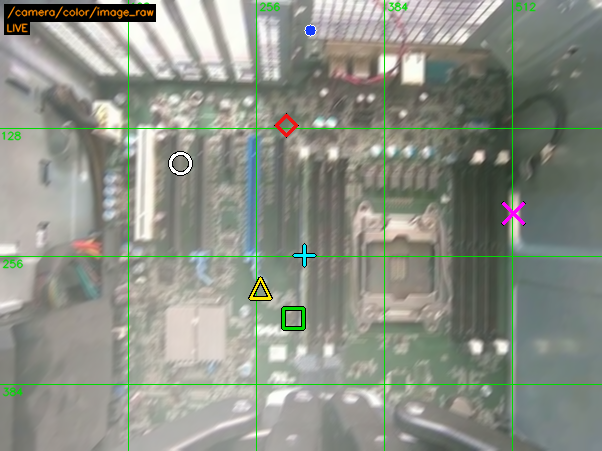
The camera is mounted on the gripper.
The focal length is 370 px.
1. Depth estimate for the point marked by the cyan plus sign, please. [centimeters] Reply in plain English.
Close to 29 cm.
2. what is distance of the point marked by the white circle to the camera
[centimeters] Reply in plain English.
Approximately 29 cm.
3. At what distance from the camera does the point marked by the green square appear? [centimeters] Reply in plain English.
30 cm.
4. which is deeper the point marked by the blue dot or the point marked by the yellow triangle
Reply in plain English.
The point marked by the yellow triangle is deeper.
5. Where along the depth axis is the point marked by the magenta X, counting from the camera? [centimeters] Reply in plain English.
About 31 cm.
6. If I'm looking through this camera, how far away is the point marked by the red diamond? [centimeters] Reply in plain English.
The point marked by the red diamond sits about 30 cm away.
